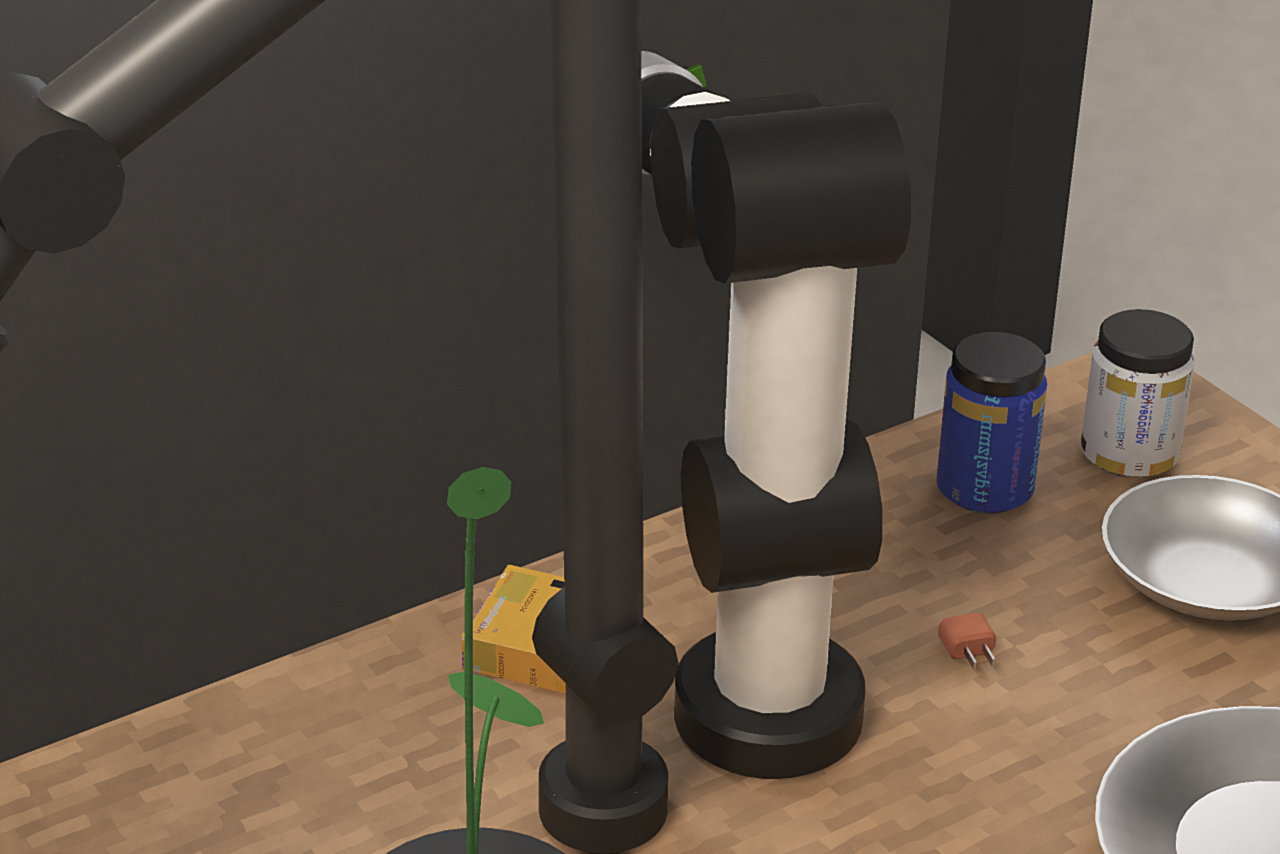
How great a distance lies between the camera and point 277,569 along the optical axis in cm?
203.6

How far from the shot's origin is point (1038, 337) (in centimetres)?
342.5

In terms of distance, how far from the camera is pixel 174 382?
1.895 m

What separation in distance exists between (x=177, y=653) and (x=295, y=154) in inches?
16.30

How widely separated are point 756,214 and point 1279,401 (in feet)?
6.930

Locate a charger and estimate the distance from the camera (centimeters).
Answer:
[968, 637], 171.1 centimeters

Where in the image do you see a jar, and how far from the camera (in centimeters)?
(1138, 393), 184.6 centimeters

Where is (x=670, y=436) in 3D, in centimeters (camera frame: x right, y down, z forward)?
(2.5, 0.8, 221.0)

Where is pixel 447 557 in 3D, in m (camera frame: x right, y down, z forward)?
(-0.155, 0.105, 2.132)

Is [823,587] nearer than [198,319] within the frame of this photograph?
Yes

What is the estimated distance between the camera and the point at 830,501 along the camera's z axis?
5.032 ft

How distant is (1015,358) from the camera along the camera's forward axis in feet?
5.943

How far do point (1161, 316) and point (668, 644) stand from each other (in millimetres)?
554

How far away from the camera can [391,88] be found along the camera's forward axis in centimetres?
187.7

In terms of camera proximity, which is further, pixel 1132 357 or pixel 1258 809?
pixel 1132 357

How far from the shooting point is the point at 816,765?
1.618 m

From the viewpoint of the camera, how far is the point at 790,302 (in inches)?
57.16

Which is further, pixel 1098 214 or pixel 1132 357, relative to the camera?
pixel 1098 214

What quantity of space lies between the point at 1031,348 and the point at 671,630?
323 millimetres
